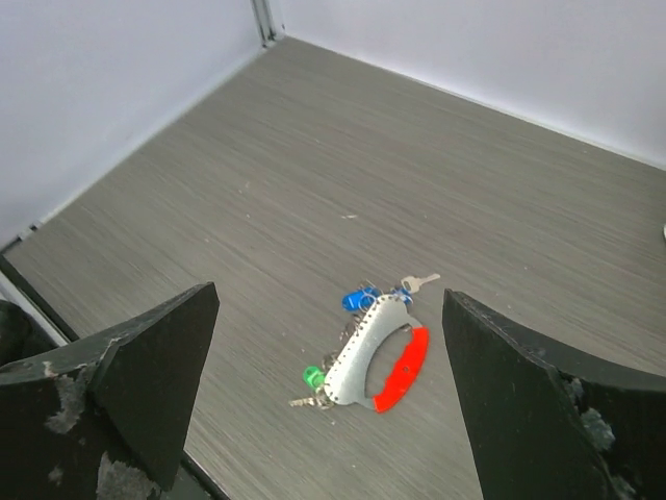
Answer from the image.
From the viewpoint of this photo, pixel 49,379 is 0.065 meters away.
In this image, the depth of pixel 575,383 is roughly 0.068 meters.
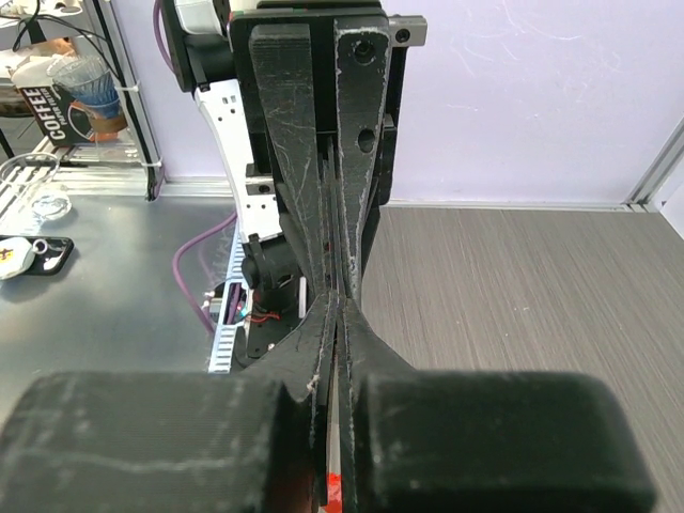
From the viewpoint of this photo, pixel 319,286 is 0.173 meters away.
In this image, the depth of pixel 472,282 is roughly 0.688 meters.
